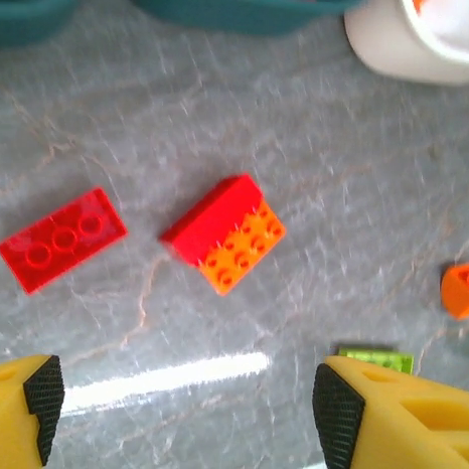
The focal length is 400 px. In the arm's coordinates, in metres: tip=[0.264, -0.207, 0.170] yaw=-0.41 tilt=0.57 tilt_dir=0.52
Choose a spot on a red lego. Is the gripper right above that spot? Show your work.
Red lego: pixel (65, 238)
Going straight down, the gripper lands at: (99, 284)
Error right in the picture ≈ -0.020 m
Error up in the picture ≈ 0.029 m
Picture right, in the arm's axes = (cos(yaw), sin(yaw)) = (cos(-0.41), sin(-0.41)) = (0.917, -0.399)
Picture up, in the arm's axes = (-sin(yaw), cos(yaw)) = (0.399, 0.917)
Move = error right · picture right + error up · picture up = -0.020 · (0.917, -0.399) + 0.029 · (0.399, 0.917) = (-0.007, 0.035) m
New position = tip + move = (0.264, -0.207) + (-0.007, 0.035) = (0.257, -0.172) m
Distance to move = √((-0.007)² + 0.035²) = 0.036 m
Lined up (within 0.02 m)? 0.036 ≥ 0.02, so no
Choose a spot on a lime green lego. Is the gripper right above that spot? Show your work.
Lime green lego: pixel (383, 357)
Going straight down, the gripper lands at: (99, 284)
Error right in the picture ≈ 0.210 m
Error up in the picture ≈ -0.067 m
Picture right, in the arm's axes = (cos(yaw), sin(yaw)) = (cos(-0.41), sin(-0.41)) = (0.917, -0.399)
Picture up, in the arm's axes = (-sin(yaw), cos(yaw)) = (0.399, 0.917)
Move = error right · picture right + error up · picture up = 0.210 · (0.917, -0.399) + (-0.067) · (0.399, 0.917) = (0.166, -0.145) m
New position = tip + move = (0.264, -0.207) + (0.166, -0.145) = (0.430, -0.352) m
Distance to move = √(0.166² + (-0.145)²) = 0.220 m
Lined up (within 0.02 m)? 0.220 ≥ 0.02, so no
